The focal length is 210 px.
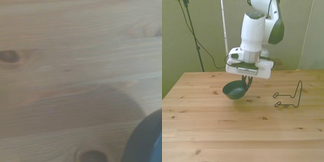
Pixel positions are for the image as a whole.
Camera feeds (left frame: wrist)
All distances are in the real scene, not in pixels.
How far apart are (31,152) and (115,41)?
15.7 cm

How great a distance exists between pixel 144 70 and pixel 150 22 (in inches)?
2.27

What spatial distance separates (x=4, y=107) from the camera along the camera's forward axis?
8.92 inches

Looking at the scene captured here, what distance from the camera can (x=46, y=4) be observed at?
0.782 feet

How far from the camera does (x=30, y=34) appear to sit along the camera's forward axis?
0.761 feet

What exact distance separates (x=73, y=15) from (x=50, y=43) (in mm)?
42

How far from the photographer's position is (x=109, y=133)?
0.780 ft

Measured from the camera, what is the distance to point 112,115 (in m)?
0.239

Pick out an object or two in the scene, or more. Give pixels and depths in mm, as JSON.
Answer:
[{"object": "wooden table", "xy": [59, 67], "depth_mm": 234}]

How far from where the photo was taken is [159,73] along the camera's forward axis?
24.6cm

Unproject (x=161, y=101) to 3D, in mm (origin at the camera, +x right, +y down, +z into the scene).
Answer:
(95, 24, 245)

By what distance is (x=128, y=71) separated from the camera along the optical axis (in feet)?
0.795

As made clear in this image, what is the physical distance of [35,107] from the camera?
0.230 meters

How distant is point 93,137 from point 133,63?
0.098 metres

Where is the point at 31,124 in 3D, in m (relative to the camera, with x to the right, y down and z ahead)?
(-0.054, 0.048, 0.229)
